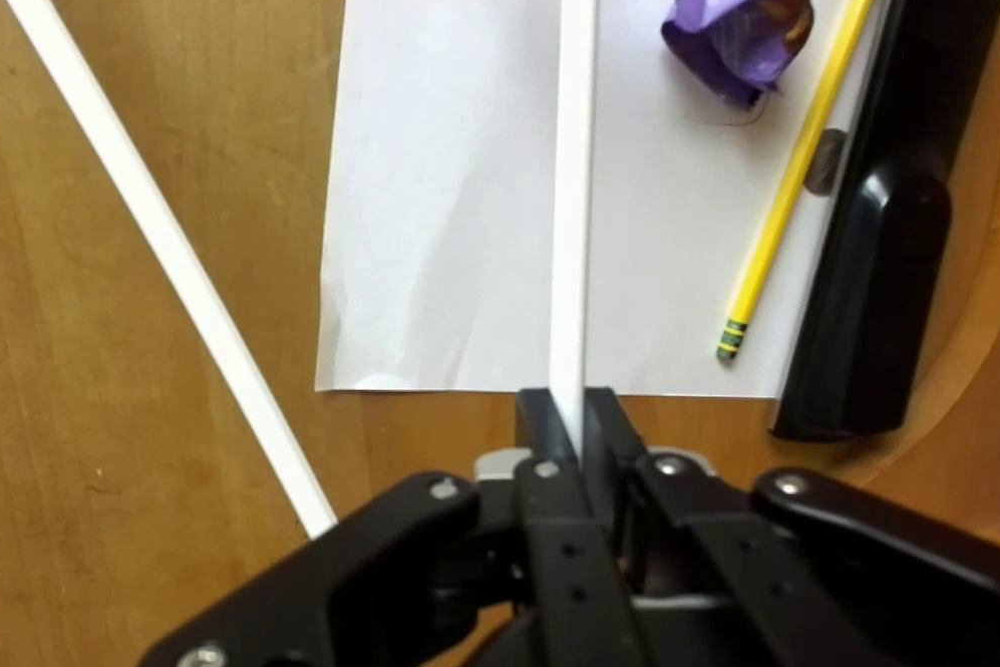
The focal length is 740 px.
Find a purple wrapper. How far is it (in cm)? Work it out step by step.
Location: (736, 27)
Endpoints: (666, 43), (803, 43)
Size in pixels = 803 - 666 = 137 px
True size ~ 4.0 cm
Distance = focal length * true size / size in pixels = 740 * 4.0 / 137 = 21.6 cm
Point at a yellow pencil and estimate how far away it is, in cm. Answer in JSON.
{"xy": [762, 251], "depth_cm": 27.7}
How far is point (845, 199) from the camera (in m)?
0.271
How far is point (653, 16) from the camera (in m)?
0.238
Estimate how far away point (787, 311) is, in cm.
29.4
